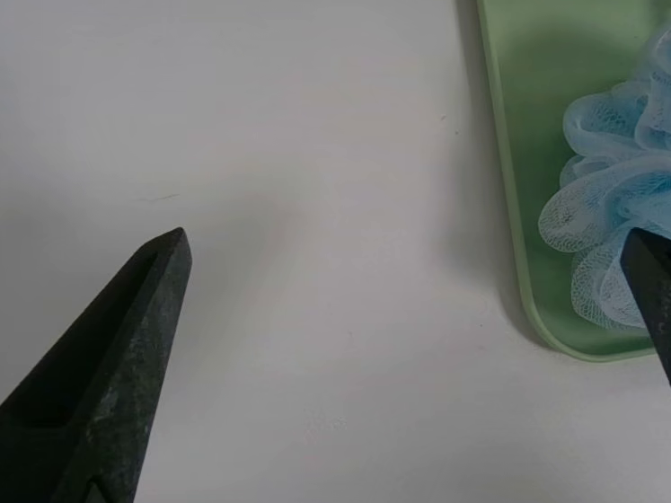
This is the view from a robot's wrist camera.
Need depth of the point at (119, 92) from the camera.
Options: 5.1 inches | 10.0 inches | 19.7 inches | 38.6 inches
10.0 inches

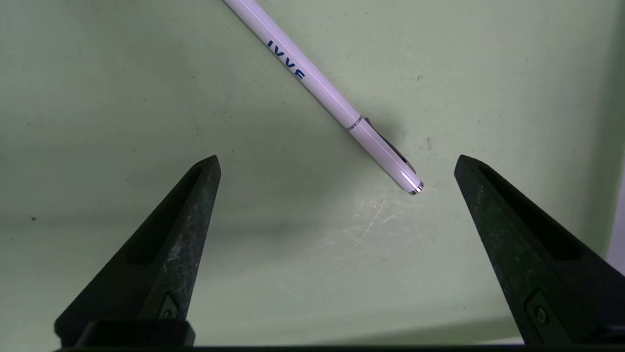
Need depth of the point at (295, 43) from the camera.
Options: 5.5 inches | 13.3 inches | 3.6 inches | 8.6 inches
5.5 inches

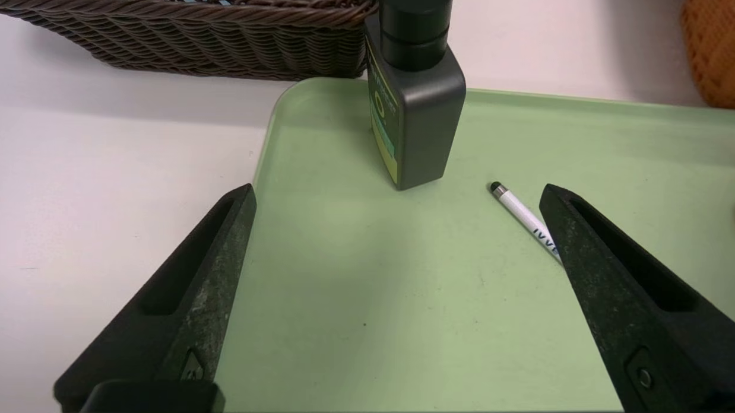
Need depth of the point at (18, 212) from the camera.
Options: 11.0 inches | 19.3 inches
11.0 inches

